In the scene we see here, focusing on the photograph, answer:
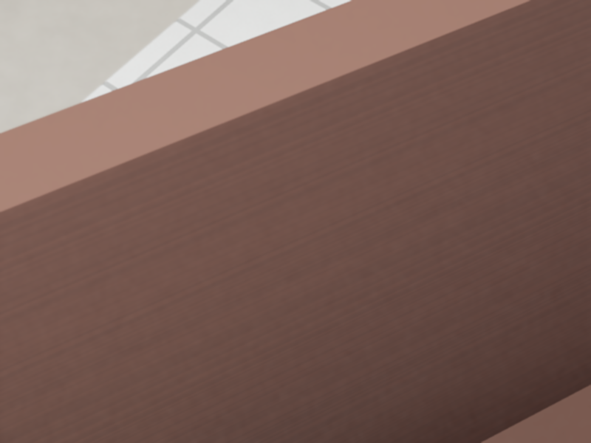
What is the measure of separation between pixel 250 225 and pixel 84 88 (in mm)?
1498

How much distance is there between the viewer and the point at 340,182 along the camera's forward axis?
7.76 inches

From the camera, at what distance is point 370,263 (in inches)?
8.96

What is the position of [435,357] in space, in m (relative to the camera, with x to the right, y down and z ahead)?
(0.036, 0.035, 0.288)

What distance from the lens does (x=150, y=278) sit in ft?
0.624

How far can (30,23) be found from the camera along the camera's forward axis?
1.718 m

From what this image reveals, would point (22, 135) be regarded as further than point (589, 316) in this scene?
No

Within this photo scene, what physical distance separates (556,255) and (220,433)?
0.094 meters

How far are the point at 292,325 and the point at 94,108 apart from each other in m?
0.081

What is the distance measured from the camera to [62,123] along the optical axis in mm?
166

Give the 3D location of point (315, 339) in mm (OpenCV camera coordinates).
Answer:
(4, 26, 242)

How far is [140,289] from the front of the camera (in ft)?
0.627

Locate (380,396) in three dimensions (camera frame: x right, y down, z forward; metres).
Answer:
(0.022, 0.046, 0.289)

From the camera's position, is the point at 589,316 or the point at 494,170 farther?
the point at 589,316

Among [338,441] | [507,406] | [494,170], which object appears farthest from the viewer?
[507,406]

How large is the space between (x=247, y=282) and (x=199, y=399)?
41 millimetres

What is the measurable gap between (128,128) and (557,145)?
10.1 cm

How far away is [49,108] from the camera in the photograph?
1.623 m

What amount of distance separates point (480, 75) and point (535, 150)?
0.125ft

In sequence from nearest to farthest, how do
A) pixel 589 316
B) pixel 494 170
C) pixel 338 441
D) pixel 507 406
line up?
pixel 494 170 < pixel 338 441 < pixel 589 316 < pixel 507 406

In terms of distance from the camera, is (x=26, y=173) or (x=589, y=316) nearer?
(x=26, y=173)

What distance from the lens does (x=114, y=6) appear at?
1743 millimetres

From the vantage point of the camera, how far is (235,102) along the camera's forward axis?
0.169 metres
